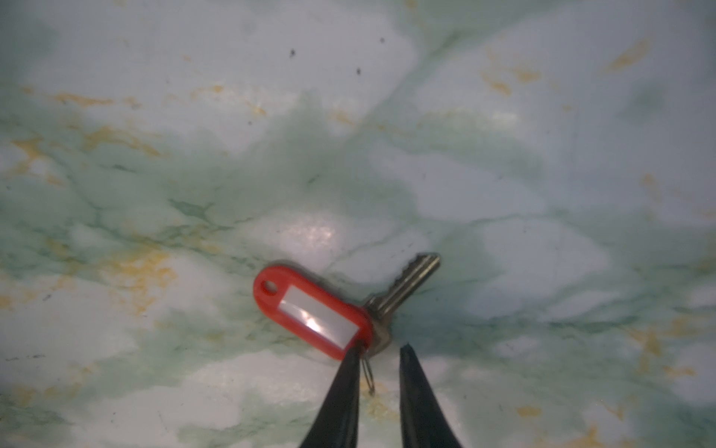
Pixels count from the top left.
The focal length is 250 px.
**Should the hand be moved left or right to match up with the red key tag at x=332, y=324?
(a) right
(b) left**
(b) left

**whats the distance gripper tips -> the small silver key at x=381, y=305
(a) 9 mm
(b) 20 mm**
(b) 20 mm

